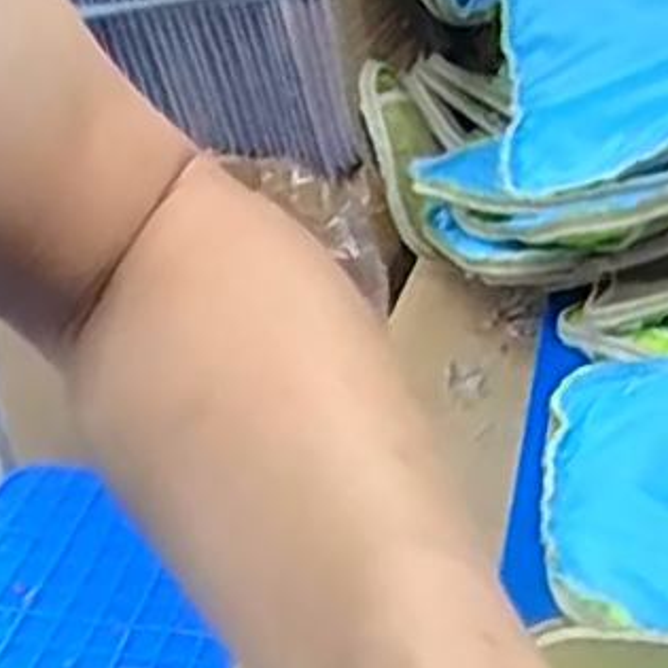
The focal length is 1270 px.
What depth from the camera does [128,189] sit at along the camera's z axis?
336 millimetres

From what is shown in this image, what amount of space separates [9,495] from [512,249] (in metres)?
0.637

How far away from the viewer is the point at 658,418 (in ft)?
1.664

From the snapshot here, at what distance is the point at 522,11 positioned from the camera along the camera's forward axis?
703mm

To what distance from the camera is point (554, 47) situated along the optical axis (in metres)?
0.693

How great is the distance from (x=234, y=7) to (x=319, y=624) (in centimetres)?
80.9

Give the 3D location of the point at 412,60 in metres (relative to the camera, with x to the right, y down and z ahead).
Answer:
(0.051, -0.176, 0.819)

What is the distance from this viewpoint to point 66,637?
0.962 m

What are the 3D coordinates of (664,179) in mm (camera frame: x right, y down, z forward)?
(156, -73, 592)

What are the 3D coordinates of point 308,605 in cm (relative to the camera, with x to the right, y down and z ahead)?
(-0.5, 5.0, 23.5)

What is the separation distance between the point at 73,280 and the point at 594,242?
1.079ft

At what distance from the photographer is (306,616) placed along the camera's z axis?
0.236 metres

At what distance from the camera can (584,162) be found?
659mm

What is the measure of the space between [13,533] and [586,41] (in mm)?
650

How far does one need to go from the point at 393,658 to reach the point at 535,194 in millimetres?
468

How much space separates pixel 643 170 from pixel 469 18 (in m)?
0.207

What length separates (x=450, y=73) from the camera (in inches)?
31.42

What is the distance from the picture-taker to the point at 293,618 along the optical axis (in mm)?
240
